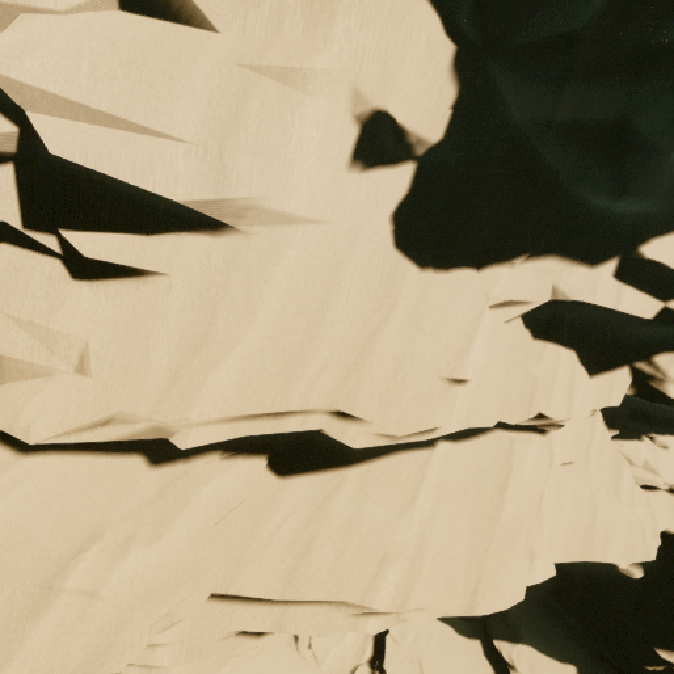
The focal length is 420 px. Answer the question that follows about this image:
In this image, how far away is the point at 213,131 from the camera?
15.4 feet

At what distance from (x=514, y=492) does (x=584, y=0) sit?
27.5 ft

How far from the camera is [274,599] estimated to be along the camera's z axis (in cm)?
664

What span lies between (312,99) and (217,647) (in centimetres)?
866

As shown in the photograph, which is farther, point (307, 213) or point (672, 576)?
point (672, 576)

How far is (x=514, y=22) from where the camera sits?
6008 mm

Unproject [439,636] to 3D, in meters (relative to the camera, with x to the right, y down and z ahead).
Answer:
(4.25, 12.44, 17.50)

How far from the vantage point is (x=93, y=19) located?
4.18 meters

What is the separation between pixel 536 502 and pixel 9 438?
1000 cm

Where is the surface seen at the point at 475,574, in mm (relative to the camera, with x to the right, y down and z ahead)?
(2457, 4248, 7543)

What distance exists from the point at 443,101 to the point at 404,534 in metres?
7.25

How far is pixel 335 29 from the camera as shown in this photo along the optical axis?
5310 millimetres

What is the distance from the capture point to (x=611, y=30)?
548 centimetres

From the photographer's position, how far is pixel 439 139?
658 cm

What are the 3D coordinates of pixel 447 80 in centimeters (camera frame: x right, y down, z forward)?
(163, -380, 627)

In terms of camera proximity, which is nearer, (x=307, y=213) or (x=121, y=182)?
(x=121, y=182)

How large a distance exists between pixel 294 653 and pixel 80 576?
51.6ft

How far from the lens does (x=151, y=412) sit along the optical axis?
5314 millimetres

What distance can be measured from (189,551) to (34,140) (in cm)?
548

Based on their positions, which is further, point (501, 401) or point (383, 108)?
point (501, 401)

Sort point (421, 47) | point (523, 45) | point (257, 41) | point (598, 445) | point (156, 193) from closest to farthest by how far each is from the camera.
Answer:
1. point (156, 193)
2. point (257, 41)
3. point (421, 47)
4. point (523, 45)
5. point (598, 445)

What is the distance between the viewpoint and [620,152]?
6.60m

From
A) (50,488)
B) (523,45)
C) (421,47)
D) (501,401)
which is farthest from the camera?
(501,401)
